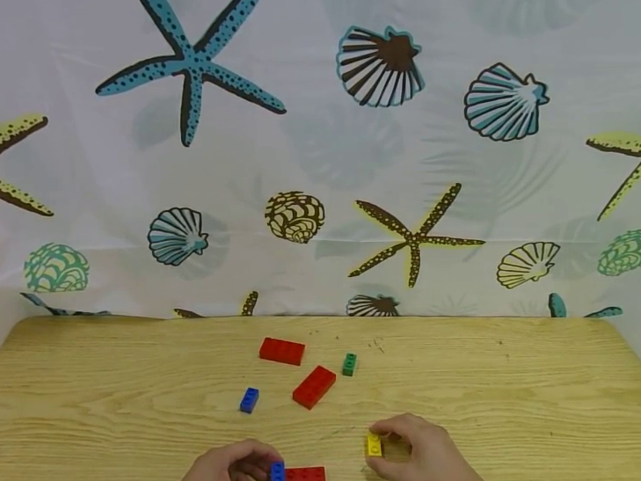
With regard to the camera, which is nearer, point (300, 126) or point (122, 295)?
point (300, 126)

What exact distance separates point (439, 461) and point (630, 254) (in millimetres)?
483

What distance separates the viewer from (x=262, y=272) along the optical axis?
72.8cm

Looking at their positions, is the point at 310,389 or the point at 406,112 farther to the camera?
the point at 310,389

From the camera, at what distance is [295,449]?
1.926 feet

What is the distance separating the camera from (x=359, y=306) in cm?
77.9

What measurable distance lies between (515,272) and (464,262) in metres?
0.094

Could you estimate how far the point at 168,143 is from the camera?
0.573 meters

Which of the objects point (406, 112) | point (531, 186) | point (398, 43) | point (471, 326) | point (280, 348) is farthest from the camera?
point (471, 326)

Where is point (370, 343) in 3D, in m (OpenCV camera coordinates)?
(0.079, 0.183, 0.741)

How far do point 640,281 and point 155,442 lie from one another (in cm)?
75.3

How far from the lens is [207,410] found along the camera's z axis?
0.628m

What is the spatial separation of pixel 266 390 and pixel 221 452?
0.154 m

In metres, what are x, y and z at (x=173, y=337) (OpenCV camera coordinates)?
(-0.234, 0.171, 0.736)

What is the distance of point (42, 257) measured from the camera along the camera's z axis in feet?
2.017

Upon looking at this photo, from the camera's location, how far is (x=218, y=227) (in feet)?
2.197

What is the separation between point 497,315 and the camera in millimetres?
805

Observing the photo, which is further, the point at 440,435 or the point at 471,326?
the point at 471,326

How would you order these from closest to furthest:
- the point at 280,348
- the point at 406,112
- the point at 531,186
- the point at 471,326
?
the point at 406,112 < the point at 531,186 < the point at 280,348 < the point at 471,326

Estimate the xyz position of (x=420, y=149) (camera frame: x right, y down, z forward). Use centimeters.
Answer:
(12.3, -12.4, 57.6)

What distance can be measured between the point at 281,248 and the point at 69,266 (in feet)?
0.967

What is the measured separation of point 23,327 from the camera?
29.13 inches

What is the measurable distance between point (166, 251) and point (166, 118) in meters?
0.220
